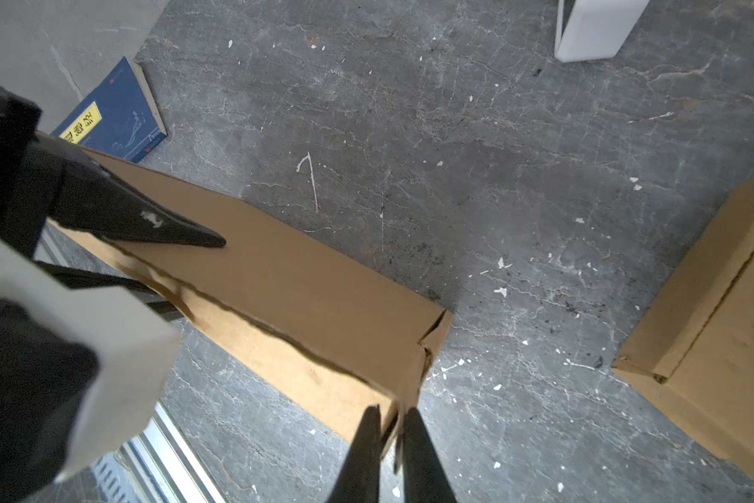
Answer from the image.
- axial distance tip to the box at [717, 356]: 7.2 centimeters
- lateral move to align with the box at [717, 356]: 20.8 centimeters right
